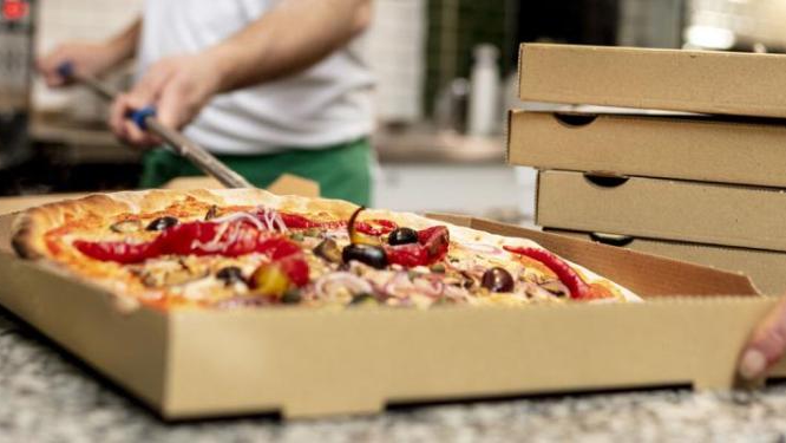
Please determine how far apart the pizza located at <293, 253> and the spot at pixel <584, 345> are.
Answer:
approximately 178 millimeters
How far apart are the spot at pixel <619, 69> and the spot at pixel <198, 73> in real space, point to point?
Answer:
approximately 434 millimeters
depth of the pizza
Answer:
approximately 978 millimeters
